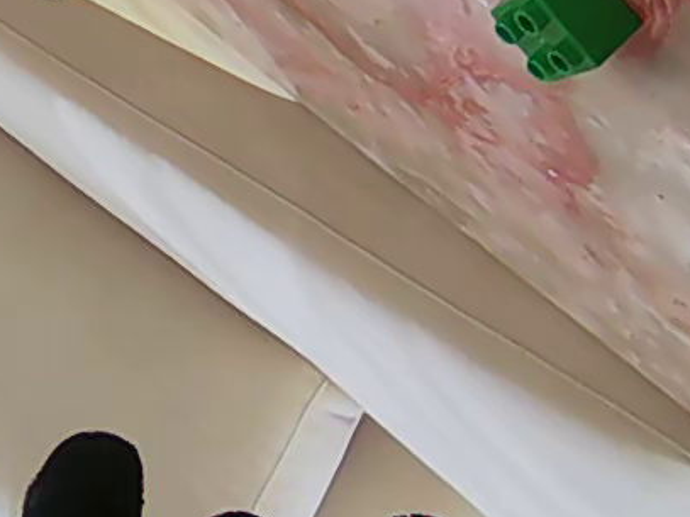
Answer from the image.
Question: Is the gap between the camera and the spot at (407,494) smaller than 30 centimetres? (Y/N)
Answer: N

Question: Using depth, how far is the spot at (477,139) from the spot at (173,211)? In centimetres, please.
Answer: Looks like 23.3 centimetres.

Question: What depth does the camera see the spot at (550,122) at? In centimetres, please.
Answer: Roughly 39.1 centimetres from the viewpoint.

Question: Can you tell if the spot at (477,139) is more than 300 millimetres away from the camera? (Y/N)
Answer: Y

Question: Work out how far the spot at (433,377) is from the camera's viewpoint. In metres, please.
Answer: 0.570 metres, roughly.

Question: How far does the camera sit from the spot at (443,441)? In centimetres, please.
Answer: Roughly 55.3 centimetres.

